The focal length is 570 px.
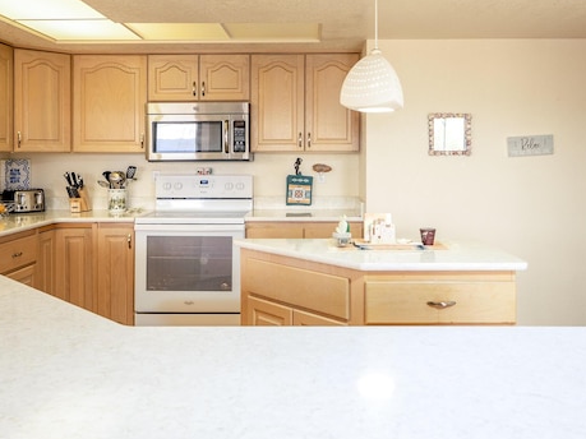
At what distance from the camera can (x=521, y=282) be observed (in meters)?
4.00

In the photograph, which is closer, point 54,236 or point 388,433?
point 388,433

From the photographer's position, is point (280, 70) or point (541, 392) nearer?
point (541, 392)

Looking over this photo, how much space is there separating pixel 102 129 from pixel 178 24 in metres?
1.09

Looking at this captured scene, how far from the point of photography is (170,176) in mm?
4819

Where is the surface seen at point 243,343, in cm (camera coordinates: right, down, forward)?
(-10, 26, 118)

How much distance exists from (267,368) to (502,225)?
3361 mm

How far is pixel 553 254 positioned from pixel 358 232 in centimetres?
138

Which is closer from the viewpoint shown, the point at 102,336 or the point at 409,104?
the point at 102,336

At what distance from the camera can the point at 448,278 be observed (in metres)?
2.40

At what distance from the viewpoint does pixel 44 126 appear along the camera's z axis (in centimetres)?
440

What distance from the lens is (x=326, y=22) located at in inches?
139

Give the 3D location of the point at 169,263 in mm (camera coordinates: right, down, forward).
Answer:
(-908, 324, 4229)

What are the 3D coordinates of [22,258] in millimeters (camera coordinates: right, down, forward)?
(-1741, 251, 3731)

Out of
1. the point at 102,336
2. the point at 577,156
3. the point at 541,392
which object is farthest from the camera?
the point at 577,156

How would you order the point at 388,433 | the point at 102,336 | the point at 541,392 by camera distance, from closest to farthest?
1. the point at 388,433
2. the point at 541,392
3. the point at 102,336

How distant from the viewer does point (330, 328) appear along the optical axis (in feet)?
4.34

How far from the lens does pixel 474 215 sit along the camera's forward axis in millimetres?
4018

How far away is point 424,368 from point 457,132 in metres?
3.22

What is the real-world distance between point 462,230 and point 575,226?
786 mm

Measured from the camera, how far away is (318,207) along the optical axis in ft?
15.7

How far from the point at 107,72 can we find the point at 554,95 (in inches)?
131

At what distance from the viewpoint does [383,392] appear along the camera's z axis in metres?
0.90
